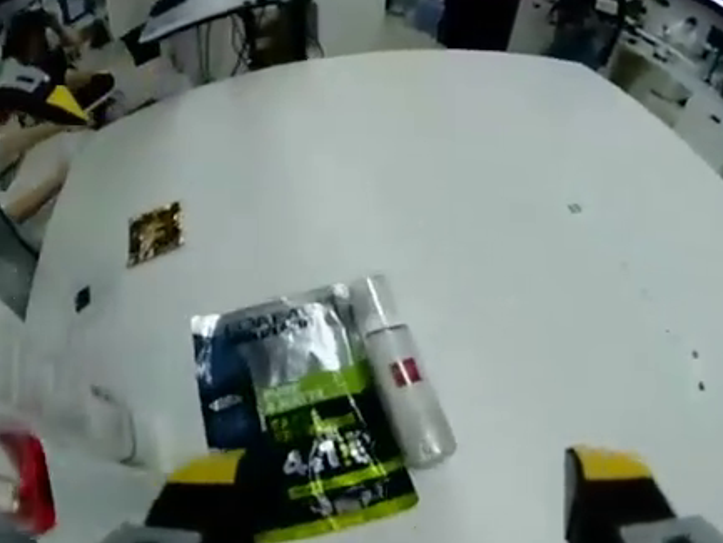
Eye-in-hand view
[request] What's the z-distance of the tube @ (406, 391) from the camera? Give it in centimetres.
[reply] 18.9 centimetres
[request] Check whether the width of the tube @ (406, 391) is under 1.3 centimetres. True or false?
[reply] false
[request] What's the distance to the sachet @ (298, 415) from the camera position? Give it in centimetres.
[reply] 19.8 centimetres
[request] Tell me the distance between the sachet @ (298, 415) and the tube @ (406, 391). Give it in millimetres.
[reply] 70 millimetres
